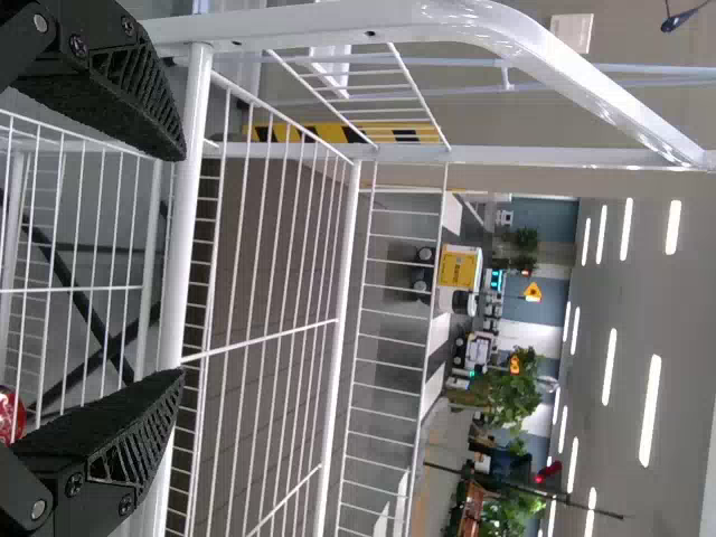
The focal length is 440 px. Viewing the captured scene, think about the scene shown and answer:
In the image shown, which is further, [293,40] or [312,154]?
[312,154]

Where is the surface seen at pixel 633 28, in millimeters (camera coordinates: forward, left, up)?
(1269, -807, 689)

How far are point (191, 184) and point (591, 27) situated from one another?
1484 mm

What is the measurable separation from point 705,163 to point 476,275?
4.31 m

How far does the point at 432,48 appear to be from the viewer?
150.2cm

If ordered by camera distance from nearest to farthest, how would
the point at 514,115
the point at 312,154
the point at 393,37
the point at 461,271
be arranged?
the point at 393,37, the point at 312,154, the point at 514,115, the point at 461,271

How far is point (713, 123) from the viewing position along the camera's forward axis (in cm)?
118.4

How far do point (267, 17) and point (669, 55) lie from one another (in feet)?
4.78

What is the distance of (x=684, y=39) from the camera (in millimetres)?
1223

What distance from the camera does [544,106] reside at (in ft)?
4.44

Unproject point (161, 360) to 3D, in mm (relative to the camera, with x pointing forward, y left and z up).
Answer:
(243, 108, -54)

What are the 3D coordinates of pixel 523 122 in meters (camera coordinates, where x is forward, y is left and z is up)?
(1.378, -0.522, 0.447)

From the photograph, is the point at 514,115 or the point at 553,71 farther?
the point at 514,115

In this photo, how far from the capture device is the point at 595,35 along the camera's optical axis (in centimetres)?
130.6

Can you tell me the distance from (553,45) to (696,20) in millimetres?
1431

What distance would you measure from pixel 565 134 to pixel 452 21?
1.31 meters

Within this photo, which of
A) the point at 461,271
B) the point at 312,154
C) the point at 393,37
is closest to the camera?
the point at 393,37

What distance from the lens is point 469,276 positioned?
4590 mm

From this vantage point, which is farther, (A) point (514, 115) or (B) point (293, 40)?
(A) point (514, 115)

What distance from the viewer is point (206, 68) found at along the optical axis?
242 millimetres

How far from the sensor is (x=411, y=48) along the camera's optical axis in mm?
1535

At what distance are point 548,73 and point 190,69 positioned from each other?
192mm

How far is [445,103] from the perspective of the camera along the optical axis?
147.3cm
